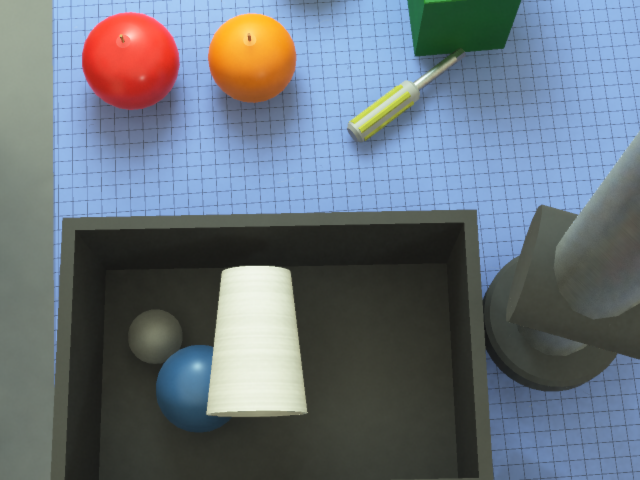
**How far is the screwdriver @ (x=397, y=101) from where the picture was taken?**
92.6 cm

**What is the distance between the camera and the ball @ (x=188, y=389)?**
81.3 cm

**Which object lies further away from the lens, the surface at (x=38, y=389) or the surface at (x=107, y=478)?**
the surface at (x=38, y=389)

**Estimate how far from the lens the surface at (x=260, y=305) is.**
78.2 cm

